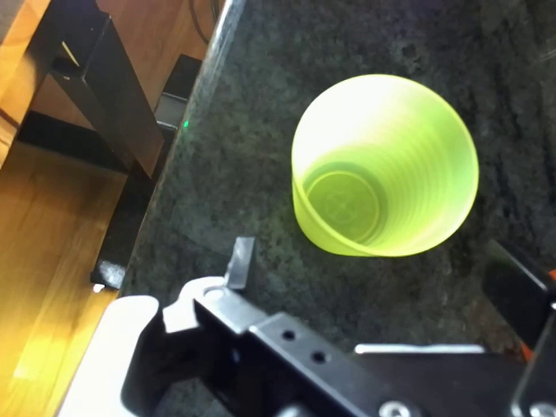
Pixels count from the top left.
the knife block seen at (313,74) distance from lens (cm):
Not in frame.
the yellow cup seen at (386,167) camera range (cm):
23.9
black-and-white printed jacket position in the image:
No black-and-white printed jacket visible.
